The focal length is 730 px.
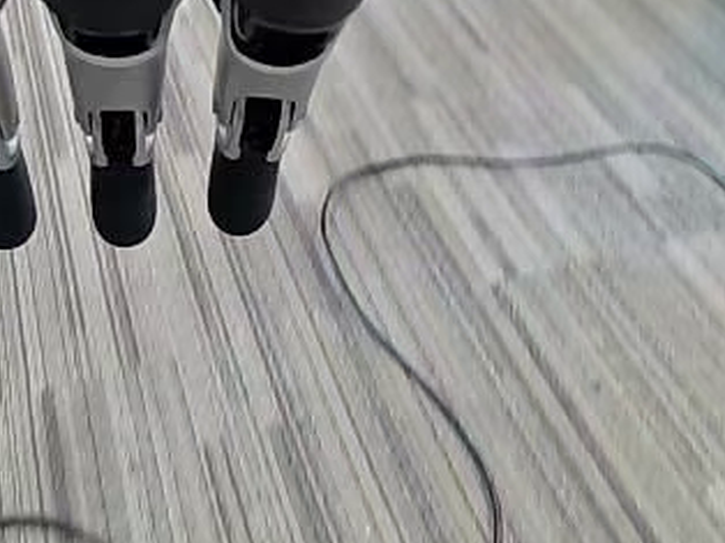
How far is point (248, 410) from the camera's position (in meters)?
0.594

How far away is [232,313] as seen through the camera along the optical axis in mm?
635

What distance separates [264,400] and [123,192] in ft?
1.567

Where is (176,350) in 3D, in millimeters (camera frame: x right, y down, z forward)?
(-158, 68, 607)

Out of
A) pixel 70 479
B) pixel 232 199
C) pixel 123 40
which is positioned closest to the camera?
pixel 123 40

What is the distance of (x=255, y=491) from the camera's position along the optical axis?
1.848ft

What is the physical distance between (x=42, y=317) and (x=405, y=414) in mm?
317

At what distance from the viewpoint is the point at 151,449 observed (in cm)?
56.3

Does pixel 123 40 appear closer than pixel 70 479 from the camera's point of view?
Yes

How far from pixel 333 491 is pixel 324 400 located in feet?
0.234

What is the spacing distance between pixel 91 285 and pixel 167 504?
203 mm

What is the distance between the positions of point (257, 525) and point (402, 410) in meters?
0.150

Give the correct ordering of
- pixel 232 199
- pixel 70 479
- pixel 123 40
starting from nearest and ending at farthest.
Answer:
pixel 123 40 → pixel 232 199 → pixel 70 479

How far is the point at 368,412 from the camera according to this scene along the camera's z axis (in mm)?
612

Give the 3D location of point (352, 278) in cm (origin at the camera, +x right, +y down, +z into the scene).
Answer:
(-1.1, 0.7, 67.7)

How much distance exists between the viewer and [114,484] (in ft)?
1.784

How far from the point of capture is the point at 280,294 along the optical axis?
65.4cm

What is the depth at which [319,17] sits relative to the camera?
90mm

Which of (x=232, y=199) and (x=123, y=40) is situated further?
(x=232, y=199)

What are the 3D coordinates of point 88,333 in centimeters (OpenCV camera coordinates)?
(-23.4, 5.6, 59.9)

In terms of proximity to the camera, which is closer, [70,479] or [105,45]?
[105,45]

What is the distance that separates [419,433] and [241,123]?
0.518 meters

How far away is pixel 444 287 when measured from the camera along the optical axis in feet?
2.260
